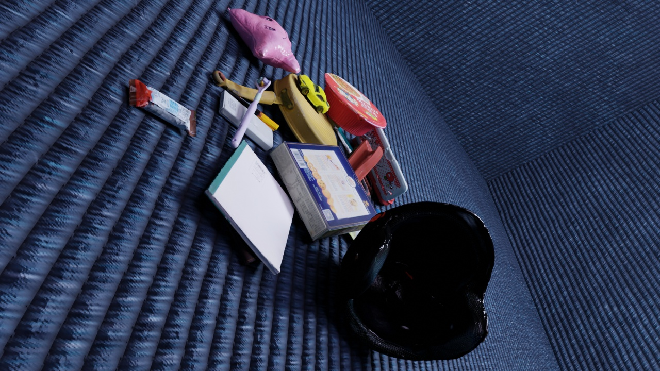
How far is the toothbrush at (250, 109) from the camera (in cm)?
79.5
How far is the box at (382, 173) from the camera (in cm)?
122.8
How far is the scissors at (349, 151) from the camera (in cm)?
113.7
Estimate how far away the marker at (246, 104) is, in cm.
84.2
